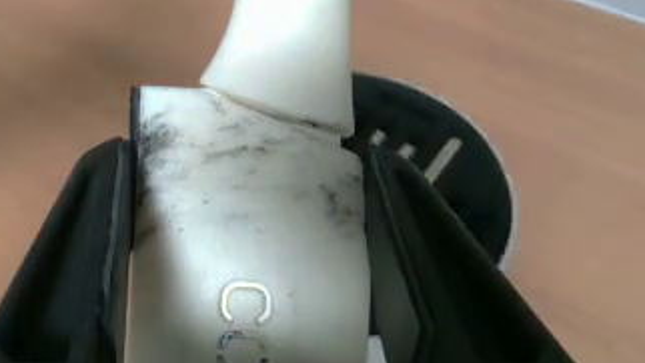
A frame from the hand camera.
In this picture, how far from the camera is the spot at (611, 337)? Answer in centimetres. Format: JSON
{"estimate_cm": 48.2}
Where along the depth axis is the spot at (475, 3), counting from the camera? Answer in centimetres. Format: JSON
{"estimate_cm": 71.1}
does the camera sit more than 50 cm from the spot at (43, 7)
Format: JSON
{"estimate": true}
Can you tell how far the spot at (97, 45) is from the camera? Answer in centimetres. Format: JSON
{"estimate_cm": 65.2}
